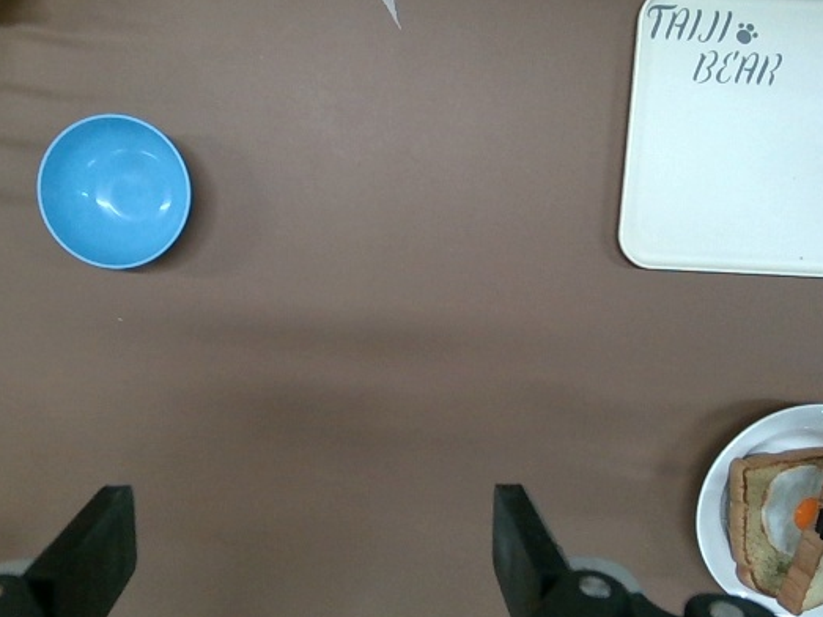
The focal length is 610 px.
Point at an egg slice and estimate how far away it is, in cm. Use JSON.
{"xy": [795, 485], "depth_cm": 57.4}
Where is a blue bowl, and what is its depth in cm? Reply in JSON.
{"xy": [114, 175], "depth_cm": 56.5}
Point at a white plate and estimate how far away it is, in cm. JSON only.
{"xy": [815, 425], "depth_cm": 58.5}
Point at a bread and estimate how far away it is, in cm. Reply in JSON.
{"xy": [763, 567], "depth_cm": 57.8}
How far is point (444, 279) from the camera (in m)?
0.592
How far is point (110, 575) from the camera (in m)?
0.136
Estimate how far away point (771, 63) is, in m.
0.565
